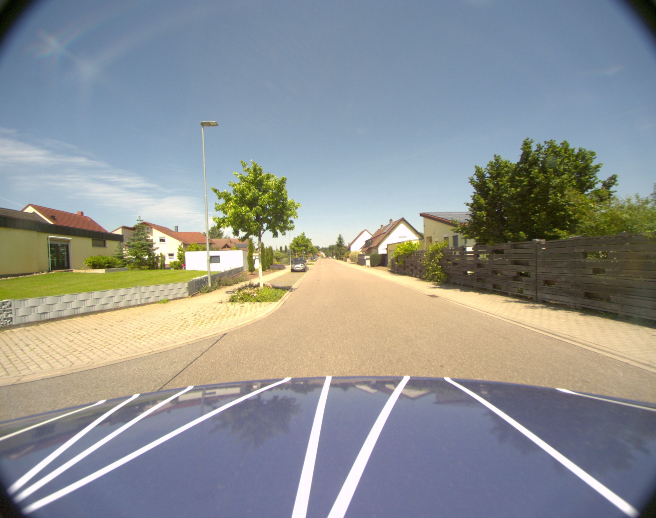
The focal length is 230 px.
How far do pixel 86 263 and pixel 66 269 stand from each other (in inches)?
116

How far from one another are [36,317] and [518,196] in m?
14.0

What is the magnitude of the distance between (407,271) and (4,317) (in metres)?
18.3

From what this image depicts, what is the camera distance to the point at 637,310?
15.4 ft

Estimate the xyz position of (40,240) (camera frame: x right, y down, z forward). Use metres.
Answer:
(-18.54, -1.37, 14.77)

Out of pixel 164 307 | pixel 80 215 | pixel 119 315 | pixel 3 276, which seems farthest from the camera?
pixel 80 215

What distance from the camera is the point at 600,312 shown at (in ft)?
17.3

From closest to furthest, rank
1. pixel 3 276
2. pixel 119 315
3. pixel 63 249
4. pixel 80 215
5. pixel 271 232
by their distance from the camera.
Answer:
pixel 119 315 < pixel 271 232 < pixel 3 276 < pixel 63 249 < pixel 80 215

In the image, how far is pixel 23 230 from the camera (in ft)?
44.1

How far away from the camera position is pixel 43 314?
6085 millimetres

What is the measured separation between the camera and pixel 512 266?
7.88 metres

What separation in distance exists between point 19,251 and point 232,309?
15842mm

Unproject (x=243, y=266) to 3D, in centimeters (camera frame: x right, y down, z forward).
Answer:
(-997, 60, 2685)

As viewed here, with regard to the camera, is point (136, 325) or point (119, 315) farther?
point (119, 315)

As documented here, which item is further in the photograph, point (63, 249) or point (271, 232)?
point (63, 249)

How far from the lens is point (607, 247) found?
5167mm

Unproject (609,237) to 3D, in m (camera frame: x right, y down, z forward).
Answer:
(6.62, -0.56, 5.44)

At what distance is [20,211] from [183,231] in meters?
22.0

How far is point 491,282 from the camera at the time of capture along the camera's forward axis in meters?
8.80

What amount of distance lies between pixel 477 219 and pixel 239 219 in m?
8.62

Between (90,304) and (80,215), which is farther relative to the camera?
(80,215)

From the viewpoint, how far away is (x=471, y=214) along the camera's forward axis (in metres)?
8.69

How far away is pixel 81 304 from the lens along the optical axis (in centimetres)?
668
